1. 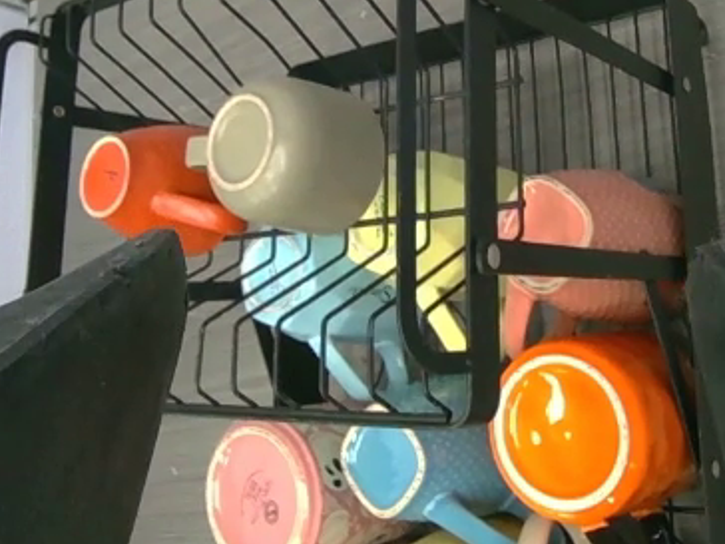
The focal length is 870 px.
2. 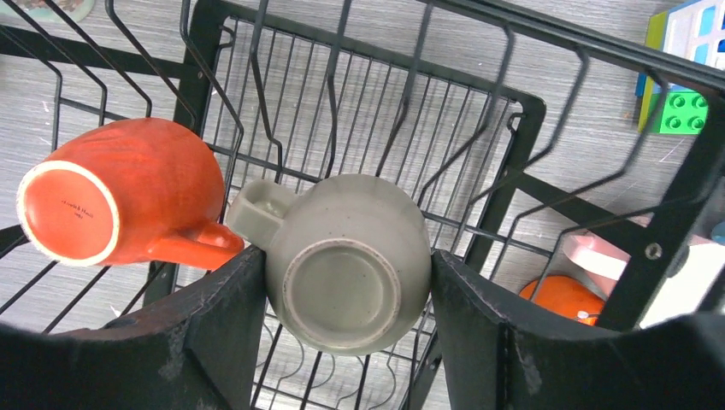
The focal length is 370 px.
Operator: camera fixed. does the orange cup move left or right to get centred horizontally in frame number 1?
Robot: Left
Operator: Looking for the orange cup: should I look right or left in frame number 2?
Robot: Left
